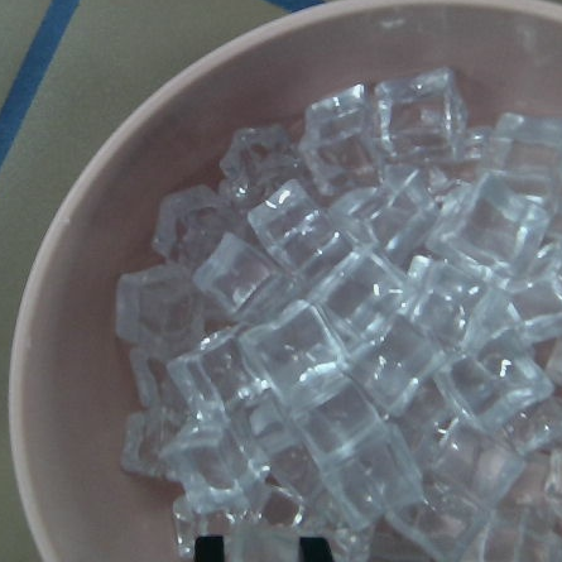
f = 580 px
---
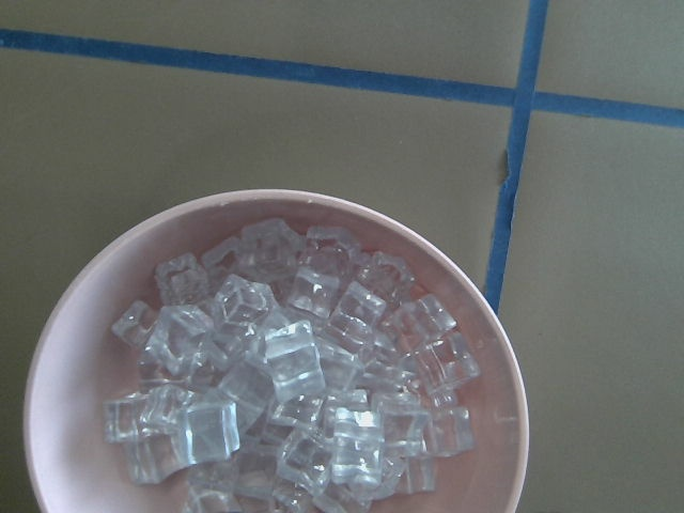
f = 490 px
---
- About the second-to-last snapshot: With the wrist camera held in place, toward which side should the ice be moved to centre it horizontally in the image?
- Left
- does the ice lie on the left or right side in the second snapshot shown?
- Left
